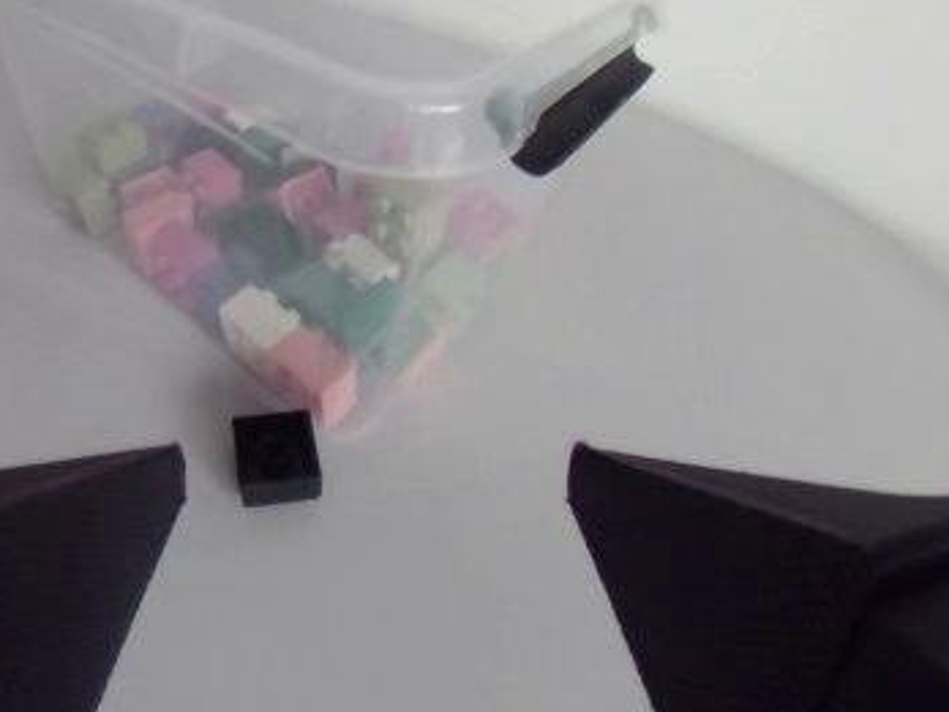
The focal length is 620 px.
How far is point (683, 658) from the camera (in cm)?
6.2
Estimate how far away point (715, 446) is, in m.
0.279
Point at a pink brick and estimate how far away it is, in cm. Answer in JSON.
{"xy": [309, 369], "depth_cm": 24.8}
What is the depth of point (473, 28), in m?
0.276
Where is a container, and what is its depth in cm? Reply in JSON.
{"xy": [344, 110], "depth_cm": 12.0}
